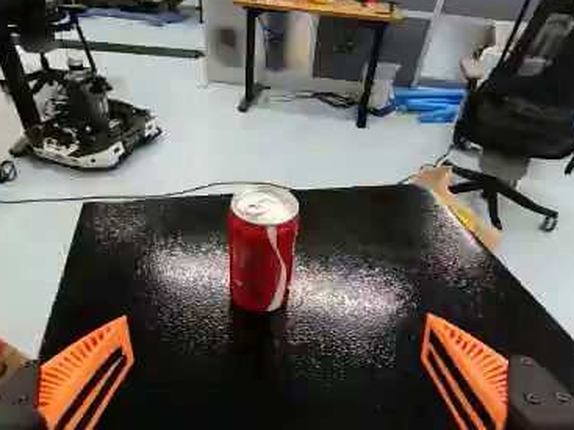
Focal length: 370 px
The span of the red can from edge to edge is 56 mm.
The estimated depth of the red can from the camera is 296 mm.
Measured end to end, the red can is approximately 117 mm.
